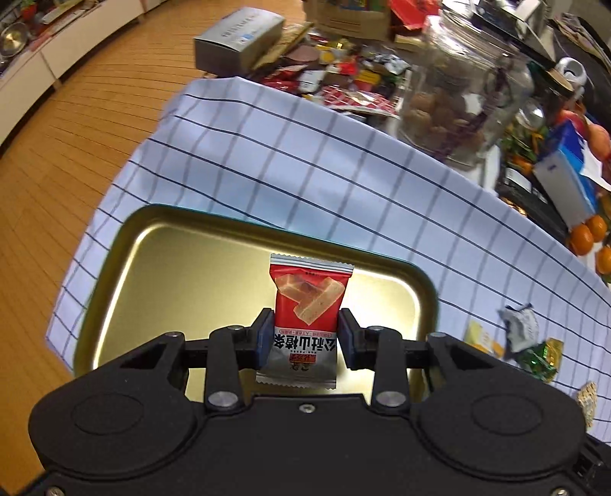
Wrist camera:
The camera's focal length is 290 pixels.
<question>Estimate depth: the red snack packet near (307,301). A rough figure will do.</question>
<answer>15 cm</answer>
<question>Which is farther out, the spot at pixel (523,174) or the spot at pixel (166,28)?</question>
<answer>the spot at pixel (166,28)</answer>
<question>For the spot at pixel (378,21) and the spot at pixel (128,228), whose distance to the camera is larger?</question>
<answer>the spot at pixel (378,21)</answer>
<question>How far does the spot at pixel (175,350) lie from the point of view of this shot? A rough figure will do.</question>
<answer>8 cm</answer>
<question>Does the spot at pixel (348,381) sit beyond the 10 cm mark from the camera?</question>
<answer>yes</answer>
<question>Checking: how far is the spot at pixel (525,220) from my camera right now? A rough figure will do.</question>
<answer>24 cm</answer>
